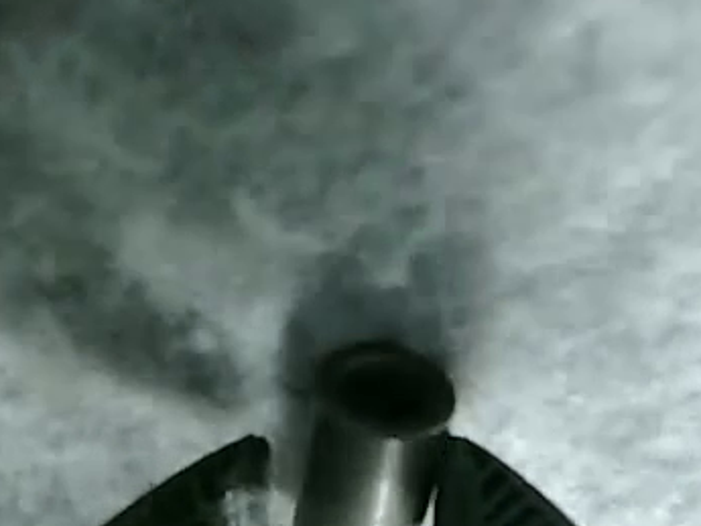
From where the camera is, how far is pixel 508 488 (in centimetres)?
11.0

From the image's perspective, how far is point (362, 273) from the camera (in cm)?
11.4

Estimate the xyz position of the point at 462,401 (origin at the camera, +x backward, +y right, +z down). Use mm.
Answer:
(-124, 15, 19)

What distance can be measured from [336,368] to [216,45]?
0.143ft

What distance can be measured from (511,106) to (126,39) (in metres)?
0.042

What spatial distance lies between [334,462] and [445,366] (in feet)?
0.068

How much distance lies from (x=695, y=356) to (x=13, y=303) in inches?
3.47

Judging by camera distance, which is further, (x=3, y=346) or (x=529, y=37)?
(x=3, y=346)

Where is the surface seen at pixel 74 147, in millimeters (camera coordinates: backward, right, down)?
(-105, -32, -13)

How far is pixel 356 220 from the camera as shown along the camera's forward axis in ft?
0.361

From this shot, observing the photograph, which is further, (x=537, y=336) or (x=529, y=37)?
(x=537, y=336)

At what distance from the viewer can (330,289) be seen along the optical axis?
0.115 metres

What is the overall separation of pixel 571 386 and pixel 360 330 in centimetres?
3.0

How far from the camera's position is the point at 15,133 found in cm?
10.4

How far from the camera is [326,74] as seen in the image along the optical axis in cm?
10.1

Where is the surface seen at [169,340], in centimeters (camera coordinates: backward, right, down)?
(-11.9, -2.4, 1.0)

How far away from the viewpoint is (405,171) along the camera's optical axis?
0.350ft

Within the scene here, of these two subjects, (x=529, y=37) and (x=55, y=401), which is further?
(x=55, y=401)

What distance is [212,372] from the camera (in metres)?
0.122

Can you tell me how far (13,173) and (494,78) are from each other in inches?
2.21

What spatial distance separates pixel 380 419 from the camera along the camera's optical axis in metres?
0.109
